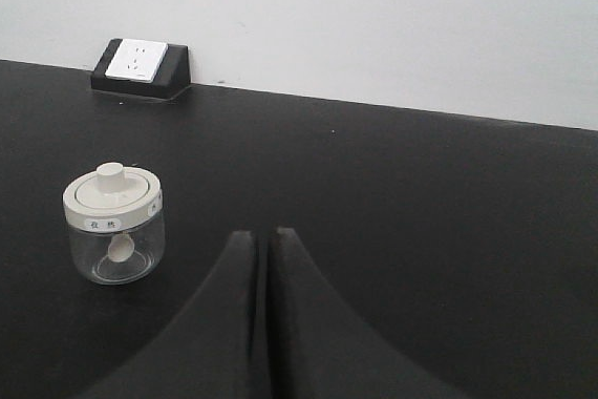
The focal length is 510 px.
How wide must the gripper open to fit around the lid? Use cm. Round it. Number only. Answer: 8
